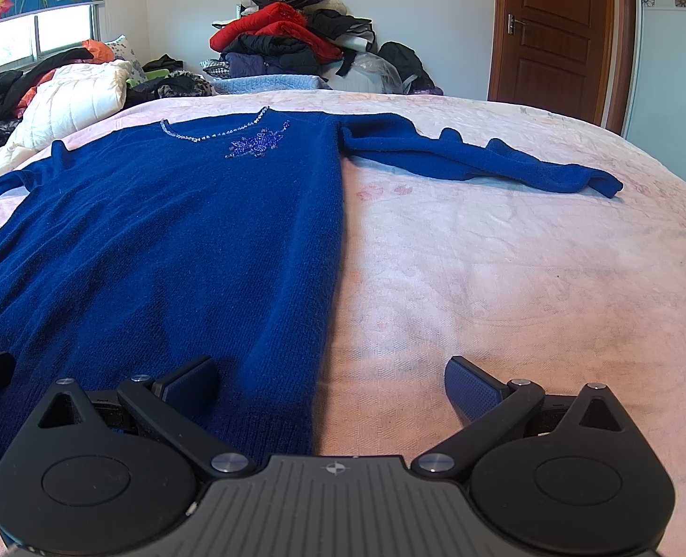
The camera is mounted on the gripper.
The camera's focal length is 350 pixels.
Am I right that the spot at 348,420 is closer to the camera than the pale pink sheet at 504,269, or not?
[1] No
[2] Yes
2
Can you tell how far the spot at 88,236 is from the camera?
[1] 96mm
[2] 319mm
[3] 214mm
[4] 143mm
3
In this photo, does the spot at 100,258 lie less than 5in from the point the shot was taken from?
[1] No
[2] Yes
1
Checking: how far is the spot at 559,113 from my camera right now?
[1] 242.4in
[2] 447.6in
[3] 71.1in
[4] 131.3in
3
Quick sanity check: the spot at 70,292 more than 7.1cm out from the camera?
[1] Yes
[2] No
1
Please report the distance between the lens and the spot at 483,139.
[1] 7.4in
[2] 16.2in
2
